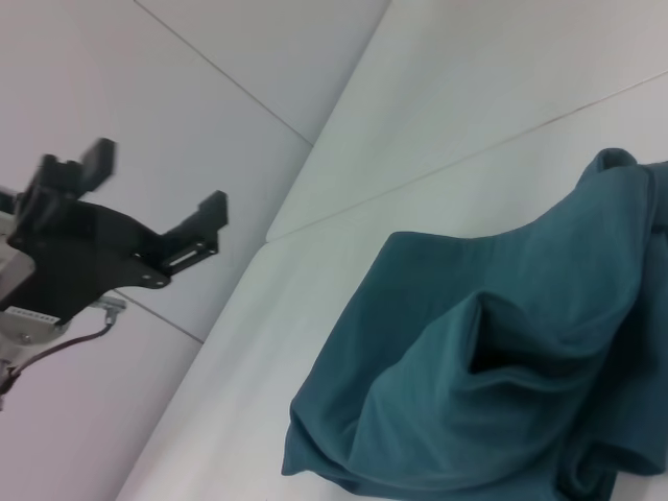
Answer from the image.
**Question:** Please compute the straight-line distance between the spot at (x=52, y=51) and the spot at (x=66, y=376). In mm, please. Return JSON.
**Answer:** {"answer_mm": 462}

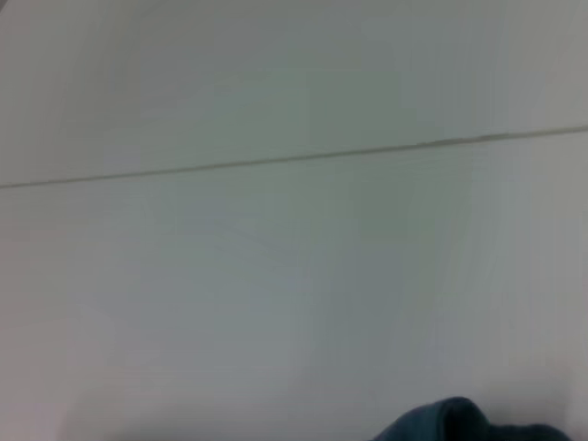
**Question:** Please compute the straight-line distance between the spot at (x=579, y=50) and the spot at (x=394, y=206). In mm, please. Return JSON.
**Answer:** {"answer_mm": 120}

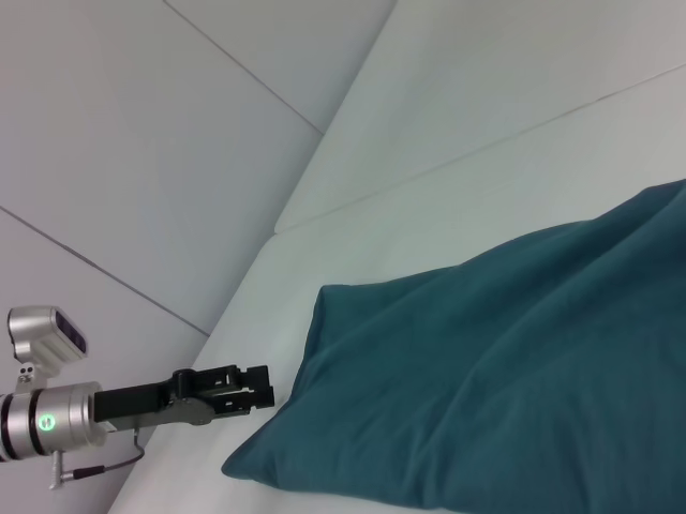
**Question:** Please compute the straight-line distance between the spot at (x=103, y=160) and the spot at (x=634, y=63). In mm, please. Return JSON.
**Answer:** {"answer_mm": 718}

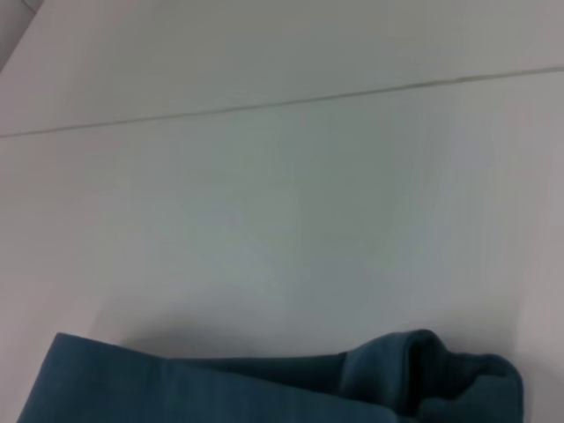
**Question:** Please compute the straight-line distance between the spot at (x=147, y=166) and the spot at (x=204, y=244). In mm, please. Return JSON.
**Answer:** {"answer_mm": 114}

